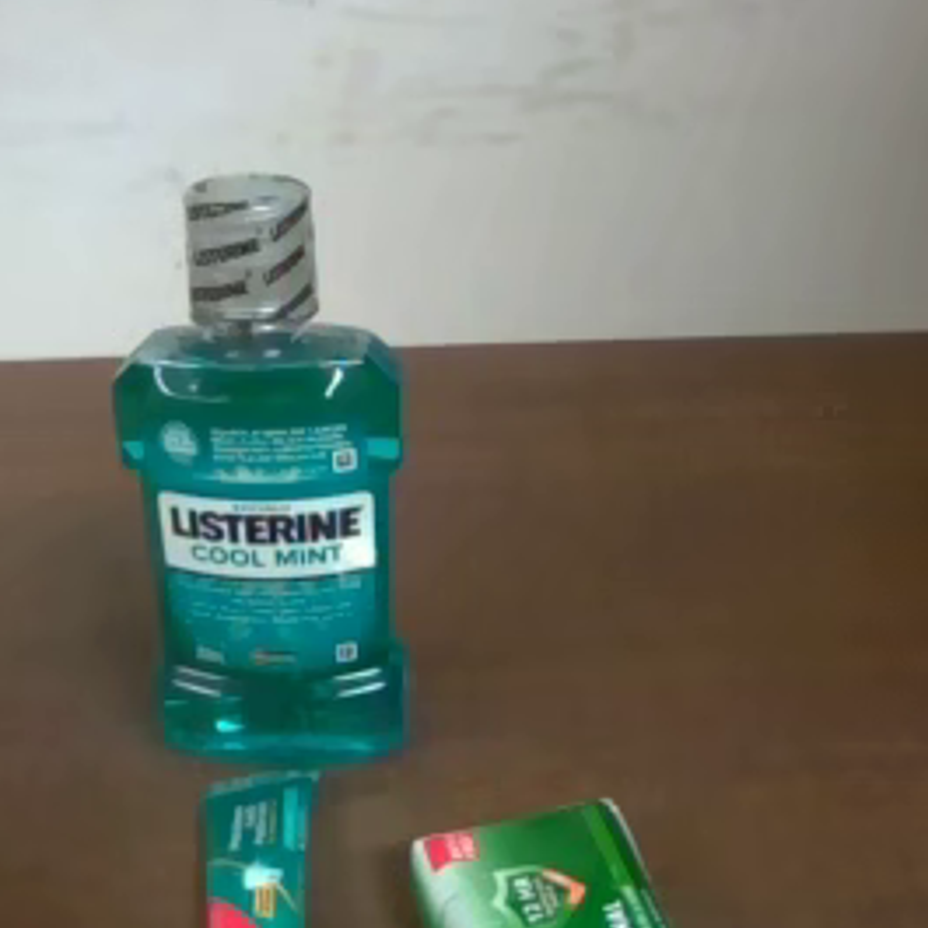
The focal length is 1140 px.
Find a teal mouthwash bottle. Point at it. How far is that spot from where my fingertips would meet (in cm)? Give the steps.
Where the fingertips would meet: pixel (376, 868), depth ≈ 9.5 cm
Teal mouthwash bottle: pixel (260, 390), depth ≈ 29.8 cm
Forward = object depth - fingertip depth = 29.8 - 9.5 = 20.3 cm
Right of the fingertips ≈ -3.1 cm
Down from the fingertips ≈ -5.1 cm
Total distance = √(forward² + right² + down²) = √(20.3² + (-3.1)² + (-5.1)²) = 21.2 cm
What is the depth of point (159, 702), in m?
0.354
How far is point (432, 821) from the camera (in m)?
0.330
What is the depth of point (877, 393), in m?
0.580
